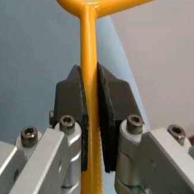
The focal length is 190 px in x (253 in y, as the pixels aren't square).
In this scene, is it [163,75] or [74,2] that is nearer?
[74,2]

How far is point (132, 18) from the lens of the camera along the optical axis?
572 millimetres

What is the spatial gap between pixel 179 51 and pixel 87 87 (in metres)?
0.512

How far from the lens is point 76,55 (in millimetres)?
460

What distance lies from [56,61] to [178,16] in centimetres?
34.9

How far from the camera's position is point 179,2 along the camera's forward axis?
544mm

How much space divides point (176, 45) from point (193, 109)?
0.477 ft

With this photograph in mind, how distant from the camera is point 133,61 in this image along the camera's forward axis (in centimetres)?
59.0

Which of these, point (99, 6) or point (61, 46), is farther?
point (61, 46)

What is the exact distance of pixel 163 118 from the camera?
603 millimetres

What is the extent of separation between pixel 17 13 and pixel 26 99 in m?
0.166

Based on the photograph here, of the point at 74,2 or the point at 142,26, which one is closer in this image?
the point at 74,2

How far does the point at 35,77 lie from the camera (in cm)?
46.9

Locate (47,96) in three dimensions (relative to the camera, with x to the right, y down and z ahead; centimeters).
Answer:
(-12.5, 0.0, 47.3)

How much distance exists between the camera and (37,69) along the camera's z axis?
0.467m

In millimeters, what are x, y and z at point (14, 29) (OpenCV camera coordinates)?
(-209, -130, 457)

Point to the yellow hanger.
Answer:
(87, 27)

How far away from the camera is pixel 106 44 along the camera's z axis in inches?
18.69
